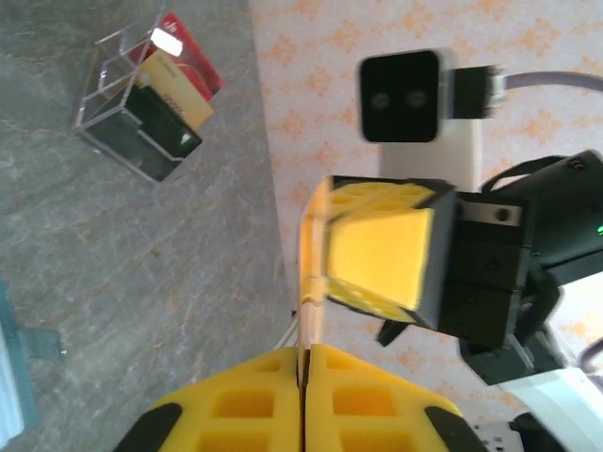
If a pan meant to centre the tan card seen at (179, 89) went the right way but far too far, which edge of the view would the tan card seen at (179, 89) drift toward, right or left?
Answer: Right
Should someone behind the camera, looking the same way, grab the tan card seen at (179, 89) with their left or right hand to avoid reaching across their body?
Answer: Left
In a horizontally flipped print of this photo, which half, right or left, should you tell a friend to check for the red card seen at (193, 61)?
Answer: Right
